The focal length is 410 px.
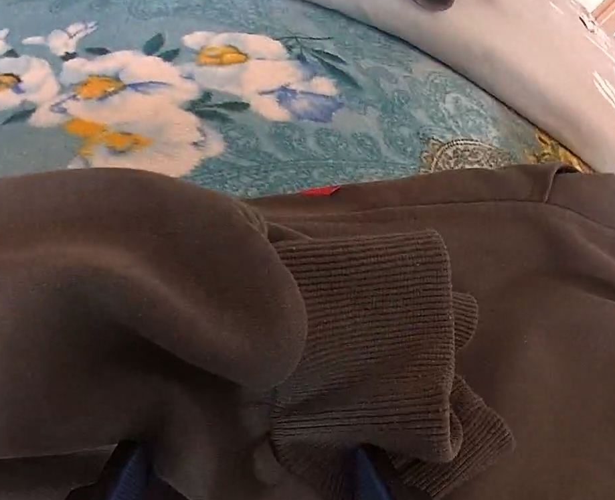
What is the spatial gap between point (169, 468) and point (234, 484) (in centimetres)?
1.8

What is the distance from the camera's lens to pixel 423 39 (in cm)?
28.5

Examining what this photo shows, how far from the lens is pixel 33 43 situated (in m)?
0.194

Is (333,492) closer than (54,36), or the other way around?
(333,492)

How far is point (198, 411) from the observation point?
9.6cm

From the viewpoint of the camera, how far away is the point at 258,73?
0.225 meters

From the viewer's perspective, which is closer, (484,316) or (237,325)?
(237,325)

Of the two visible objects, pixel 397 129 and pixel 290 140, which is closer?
pixel 290 140

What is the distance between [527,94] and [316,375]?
325 mm

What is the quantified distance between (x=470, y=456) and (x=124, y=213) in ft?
0.405

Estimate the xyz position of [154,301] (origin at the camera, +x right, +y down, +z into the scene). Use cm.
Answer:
(-3.4, 1.1, 8.6)

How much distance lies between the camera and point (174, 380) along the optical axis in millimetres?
97

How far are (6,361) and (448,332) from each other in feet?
0.374

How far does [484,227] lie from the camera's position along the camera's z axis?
0.175 meters

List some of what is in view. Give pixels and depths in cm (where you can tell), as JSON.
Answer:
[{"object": "small red tag", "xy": [319, 192], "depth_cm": 18.0}, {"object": "dark grey sweatshirt", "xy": [104, 338]}, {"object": "ribbed cuff", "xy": [379, 338], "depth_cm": 10.5}]

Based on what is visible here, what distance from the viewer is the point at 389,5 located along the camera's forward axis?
26.8 centimetres

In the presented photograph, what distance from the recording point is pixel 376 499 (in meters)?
0.084

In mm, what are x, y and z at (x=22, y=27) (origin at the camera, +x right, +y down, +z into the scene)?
(-175, -164, 197)
